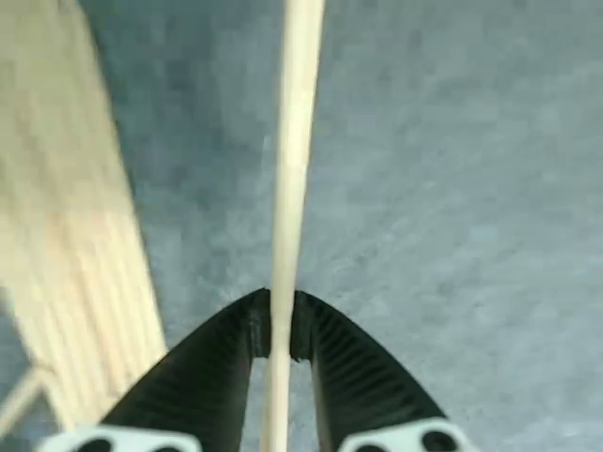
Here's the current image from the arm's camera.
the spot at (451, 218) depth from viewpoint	160 mm
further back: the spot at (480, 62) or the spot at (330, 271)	the spot at (330, 271)
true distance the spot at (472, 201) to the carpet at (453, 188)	9 mm
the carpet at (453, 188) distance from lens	155 mm
